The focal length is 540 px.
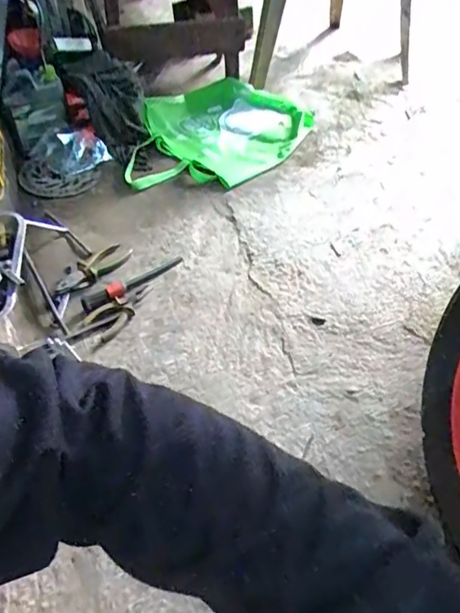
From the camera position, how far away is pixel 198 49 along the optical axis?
1558 millimetres

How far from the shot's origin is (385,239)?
3.832 feet

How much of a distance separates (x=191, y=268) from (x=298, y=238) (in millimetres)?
241

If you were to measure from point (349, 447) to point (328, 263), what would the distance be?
0.405 metres

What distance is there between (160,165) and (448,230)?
66.4 centimetres

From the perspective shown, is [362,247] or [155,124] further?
[155,124]

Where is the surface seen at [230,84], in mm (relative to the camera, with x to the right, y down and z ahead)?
(0, -590, 1466)

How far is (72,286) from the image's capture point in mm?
1013

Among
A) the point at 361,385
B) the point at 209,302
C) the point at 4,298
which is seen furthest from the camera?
the point at 209,302

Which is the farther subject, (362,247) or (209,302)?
(362,247)

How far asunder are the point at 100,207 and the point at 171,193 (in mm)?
166

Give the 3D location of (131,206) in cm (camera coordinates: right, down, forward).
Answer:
(-21.4, -21.8, 119.7)

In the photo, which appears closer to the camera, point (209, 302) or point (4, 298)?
point (4, 298)

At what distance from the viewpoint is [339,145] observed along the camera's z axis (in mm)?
1385

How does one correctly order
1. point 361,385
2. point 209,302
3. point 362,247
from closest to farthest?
point 361,385
point 209,302
point 362,247

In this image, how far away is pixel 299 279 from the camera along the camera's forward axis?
3.500ft

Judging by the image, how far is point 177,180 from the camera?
1244 millimetres

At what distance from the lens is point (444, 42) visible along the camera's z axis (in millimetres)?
1507

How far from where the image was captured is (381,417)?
2.828 ft

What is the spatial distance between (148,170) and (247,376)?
0.612 m

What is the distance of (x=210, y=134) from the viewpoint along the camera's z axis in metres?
1.407

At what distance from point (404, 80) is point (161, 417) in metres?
1.559

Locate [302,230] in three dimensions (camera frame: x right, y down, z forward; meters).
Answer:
(0.156, -0.164, 1.176)
